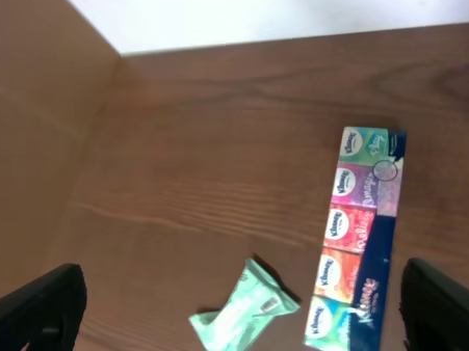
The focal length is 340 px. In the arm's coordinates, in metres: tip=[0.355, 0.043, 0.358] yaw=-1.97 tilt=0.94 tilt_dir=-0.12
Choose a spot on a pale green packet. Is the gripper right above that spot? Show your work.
Pale green packet: at (229, 328)
Going straight down, the gripper lands at: (330, 310)
Error right in the image ≈ -0.125 m
Error up in the image ≈ -0.020 m
Image right, in the arm's axes = (cos(yaw), sin(yaw)) = (cos(-1.97), sin(-1.97)) = (-0.389, -0.921)
Image up, in the arm's axes = (-sin(yaw), cos(yaw)) = (0.921, -0.389)
Move = error right × image right + error up × image up = -0.125 × (-0.389, -0.921) + (-0.020) × (0.921, -0.389) = (0.030, 0.123) m
Goal = tip + move = (0.355, 0.043) + (0.030, 0.123) = (0.385, 0.166) m
Length of the move = √(0.030² + 0.123²) = 0.127 m
Lined up (within 0.02 m)? 0.127 ≥ 0.02, so no
